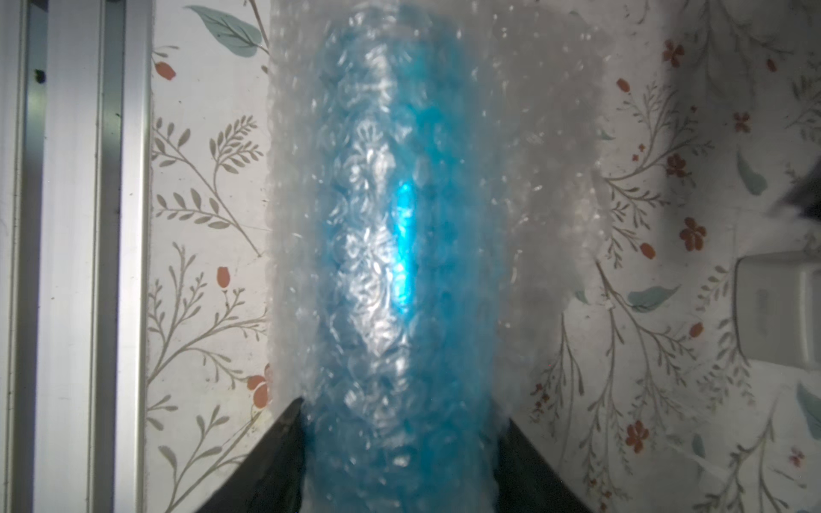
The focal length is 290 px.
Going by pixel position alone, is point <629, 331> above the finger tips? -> yes
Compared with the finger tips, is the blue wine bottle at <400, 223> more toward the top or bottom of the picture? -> top
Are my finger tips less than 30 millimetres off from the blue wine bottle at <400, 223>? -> no
